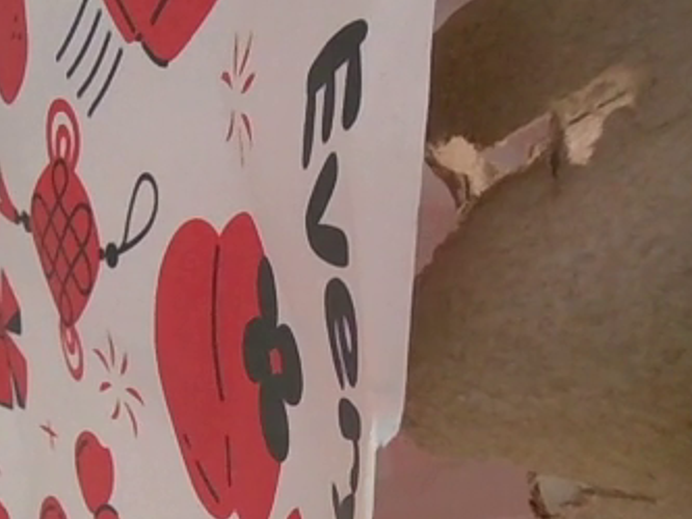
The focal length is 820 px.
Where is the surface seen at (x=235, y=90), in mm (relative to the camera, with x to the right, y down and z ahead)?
(-17, -25, 126)

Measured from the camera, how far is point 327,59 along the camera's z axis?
0.346ft

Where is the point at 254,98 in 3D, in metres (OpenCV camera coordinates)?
(-0.013, -0.023, 0.122)

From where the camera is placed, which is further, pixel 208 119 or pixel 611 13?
pixel 208 119

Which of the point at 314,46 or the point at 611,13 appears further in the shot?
the point at 314,46

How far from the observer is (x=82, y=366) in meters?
0.190

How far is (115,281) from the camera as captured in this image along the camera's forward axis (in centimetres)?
17.0

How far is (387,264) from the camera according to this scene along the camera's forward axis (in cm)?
9.4

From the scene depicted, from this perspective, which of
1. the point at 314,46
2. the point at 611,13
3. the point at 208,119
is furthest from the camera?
the point at 208,119

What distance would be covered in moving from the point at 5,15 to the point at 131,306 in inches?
3.68

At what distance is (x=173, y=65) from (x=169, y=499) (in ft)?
0.268

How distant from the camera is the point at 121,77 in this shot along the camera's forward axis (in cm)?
15.9

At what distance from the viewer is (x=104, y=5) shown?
0.163 metres

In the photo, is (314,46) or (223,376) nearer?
(314,46)

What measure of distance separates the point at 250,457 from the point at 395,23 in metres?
0.072

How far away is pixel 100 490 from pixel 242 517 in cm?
6.9

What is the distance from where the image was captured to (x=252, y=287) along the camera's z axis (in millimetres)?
125

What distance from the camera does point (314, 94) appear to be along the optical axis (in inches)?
4.24

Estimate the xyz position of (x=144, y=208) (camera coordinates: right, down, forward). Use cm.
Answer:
(-3.8, -0.9, 15.6)

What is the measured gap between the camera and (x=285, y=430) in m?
0.120

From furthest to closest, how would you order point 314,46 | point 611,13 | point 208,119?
point 208,119 → point 314,46 → point 611,13

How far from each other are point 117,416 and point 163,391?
0.026 metres

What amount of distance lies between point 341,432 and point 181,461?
0.058 m
